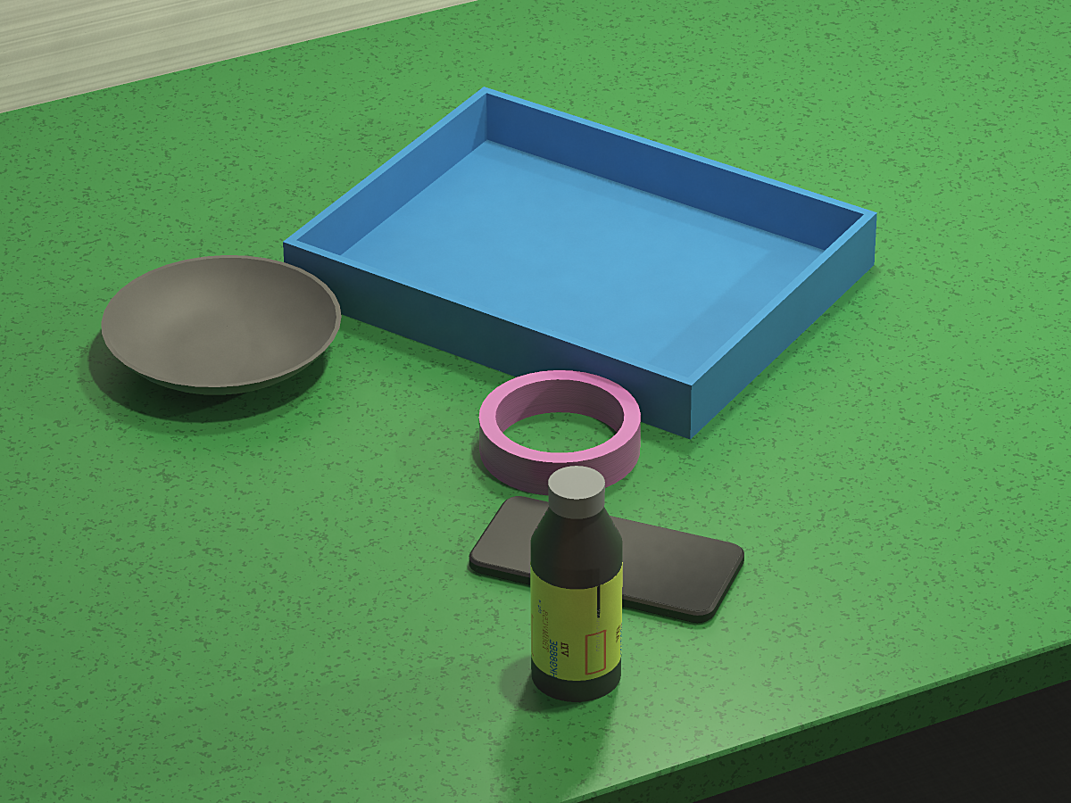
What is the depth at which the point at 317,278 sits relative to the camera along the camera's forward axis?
2399 millimetres

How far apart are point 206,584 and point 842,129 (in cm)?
63.6

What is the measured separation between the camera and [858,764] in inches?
128.22

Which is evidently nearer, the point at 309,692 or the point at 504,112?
the point at 309,692

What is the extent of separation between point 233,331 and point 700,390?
0.30m

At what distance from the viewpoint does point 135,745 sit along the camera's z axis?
2072mm

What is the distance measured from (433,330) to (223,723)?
0.38 m

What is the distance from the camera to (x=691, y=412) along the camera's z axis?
229.2 centimetres

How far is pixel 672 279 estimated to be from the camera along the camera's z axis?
2.44 metres

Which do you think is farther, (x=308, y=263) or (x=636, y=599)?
(x=308, y=263)

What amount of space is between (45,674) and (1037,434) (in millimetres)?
611

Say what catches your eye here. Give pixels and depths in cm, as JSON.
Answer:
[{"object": "bowl", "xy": [221, 323], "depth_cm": 240.1}]

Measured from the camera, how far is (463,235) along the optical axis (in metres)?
2.49

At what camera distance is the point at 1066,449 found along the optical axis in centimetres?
229.3

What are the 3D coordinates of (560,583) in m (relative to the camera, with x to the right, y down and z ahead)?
(0.014, 0.096, 2.056)

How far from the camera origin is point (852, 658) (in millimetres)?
2131

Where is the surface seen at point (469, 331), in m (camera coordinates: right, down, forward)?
(-0.041, -0.043, 2.361)

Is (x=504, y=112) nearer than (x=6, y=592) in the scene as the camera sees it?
No
